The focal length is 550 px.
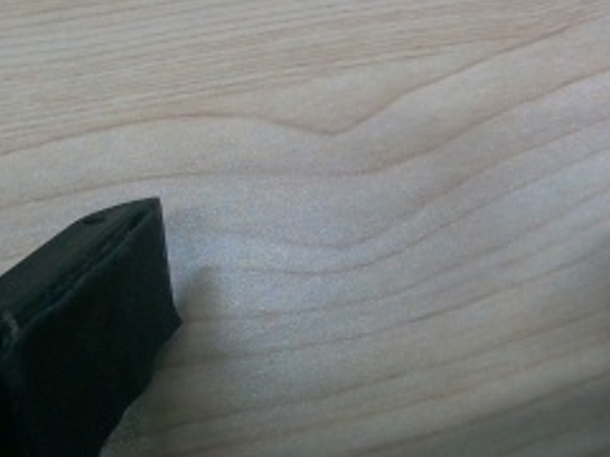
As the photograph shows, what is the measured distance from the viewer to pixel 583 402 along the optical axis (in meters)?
0.10

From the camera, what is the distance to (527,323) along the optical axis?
108mm

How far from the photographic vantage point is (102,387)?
0.08 m

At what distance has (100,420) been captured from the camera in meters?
0.07

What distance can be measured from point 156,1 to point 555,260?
11.6 cm

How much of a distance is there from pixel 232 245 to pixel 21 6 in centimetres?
8.7

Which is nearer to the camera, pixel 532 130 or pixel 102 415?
pixel 102 415

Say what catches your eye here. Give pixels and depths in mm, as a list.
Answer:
- table (372, 57): 133 mm

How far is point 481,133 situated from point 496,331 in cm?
4.5

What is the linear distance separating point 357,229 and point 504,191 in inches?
1.33

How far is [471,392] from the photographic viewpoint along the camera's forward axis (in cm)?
10.5

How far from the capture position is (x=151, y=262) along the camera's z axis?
0.286 feet

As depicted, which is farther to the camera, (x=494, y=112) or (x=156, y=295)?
(x=494, y=112)

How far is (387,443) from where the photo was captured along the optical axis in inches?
4.06

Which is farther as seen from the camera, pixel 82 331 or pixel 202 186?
pixel 202 186

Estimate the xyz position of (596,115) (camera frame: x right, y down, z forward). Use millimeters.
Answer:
(68, -27, 121)

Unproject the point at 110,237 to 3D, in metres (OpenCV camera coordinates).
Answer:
(-0.026, 0.001, 0.080)

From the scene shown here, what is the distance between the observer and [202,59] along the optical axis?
13.6cm
